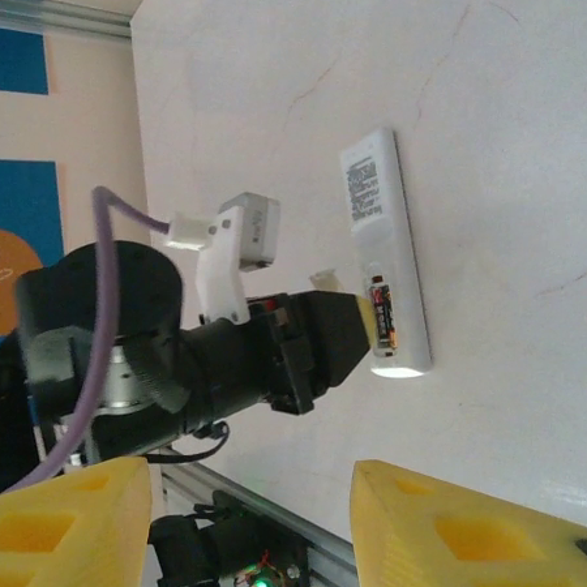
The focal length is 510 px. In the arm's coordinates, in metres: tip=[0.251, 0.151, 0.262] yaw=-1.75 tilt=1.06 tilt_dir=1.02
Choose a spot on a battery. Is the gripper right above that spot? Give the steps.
Battery: at (388, 315)
Where the gripper would land: right of the image
Gap right in the image: about -0.189 m
Gap up in the image: about -0.018 m
Image right, in the arm's axes = (cos(yaw), sin(yaw)) = (cos(-1.75), sin(-1.75)) = (-0.178, -0.984)
Image up, in the arm's axes = (-sin(yaw), cos(yaw)) = (0.984, -0.178)
Move = gap right * image right + gap up * image up = -0.189 * (-0.178, -0.984) + (-0.018) * (0.984, -0.178) = (0.016, 0.189) m
Goal = tip + move = (0.251, 0.151) + (0.016, 0.189) = (0.267, 0.340) m
Length of the move = sqrt(0.016^2 + 0.189^2) = 0.190 m
Lined up (within 0.02 m)? 0.190 >= 0.02, so no
